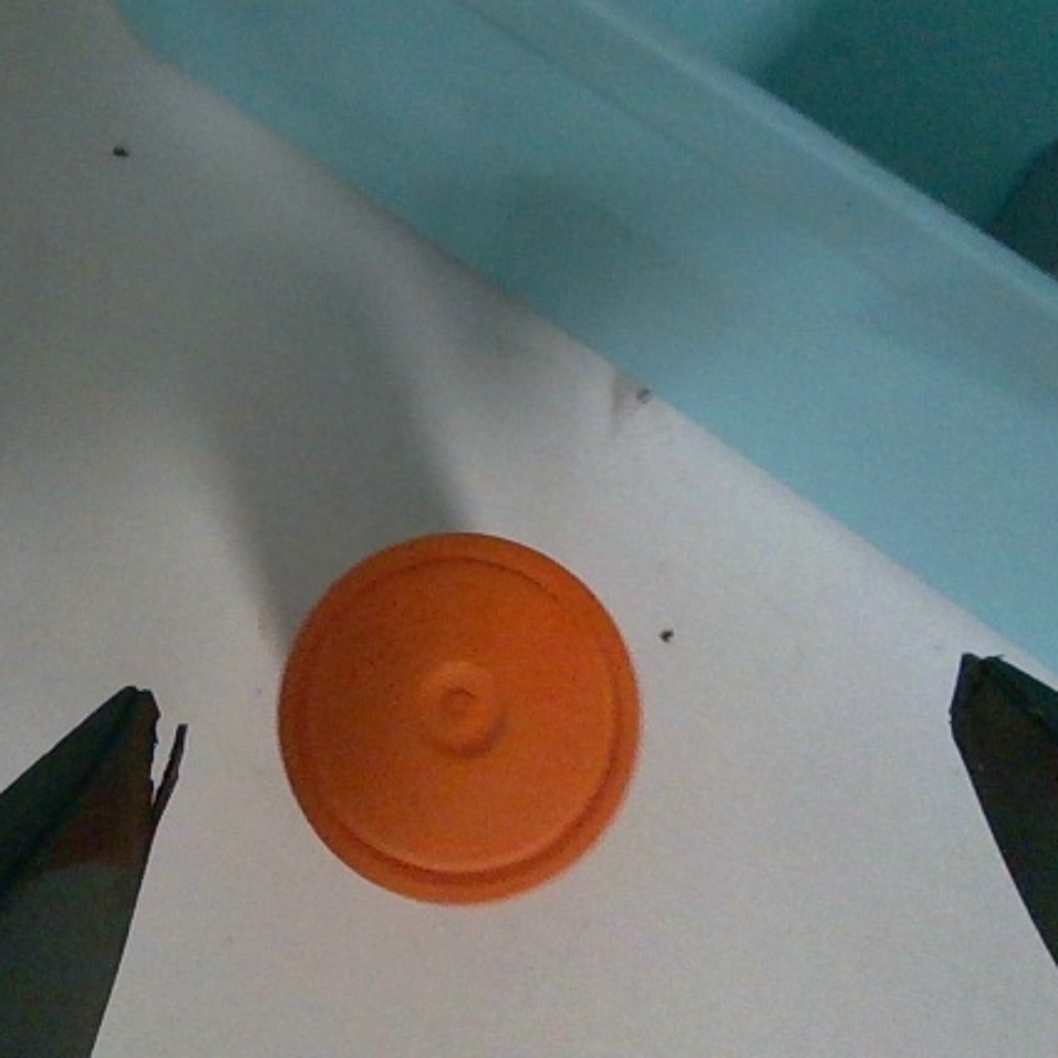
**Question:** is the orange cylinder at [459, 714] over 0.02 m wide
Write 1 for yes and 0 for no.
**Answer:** 1

